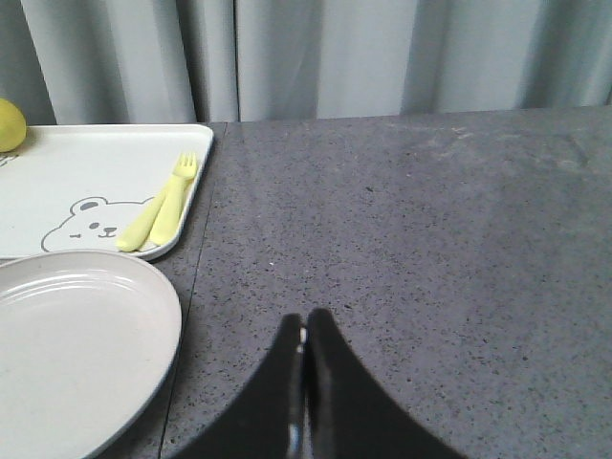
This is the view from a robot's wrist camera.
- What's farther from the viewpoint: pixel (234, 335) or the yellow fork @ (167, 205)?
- The yellow fork @ (167, 205).
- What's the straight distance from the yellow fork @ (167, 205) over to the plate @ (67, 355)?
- 174 mm.
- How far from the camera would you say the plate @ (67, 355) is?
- 333 mm.
